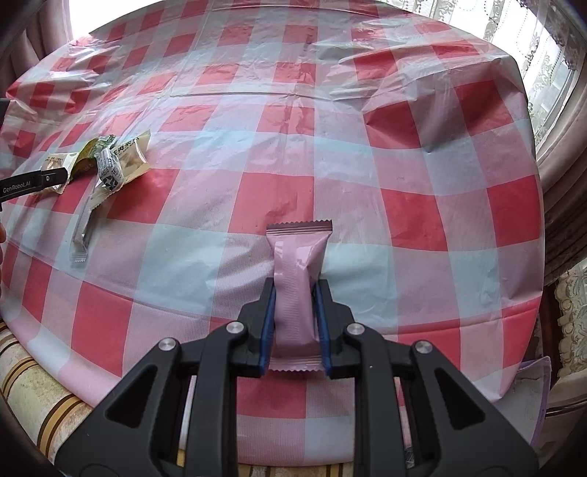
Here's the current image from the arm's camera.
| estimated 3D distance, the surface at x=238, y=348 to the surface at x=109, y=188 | 0.155 m |
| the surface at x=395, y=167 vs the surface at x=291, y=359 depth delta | 0.092 m |
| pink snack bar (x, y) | x=297, y=283 |
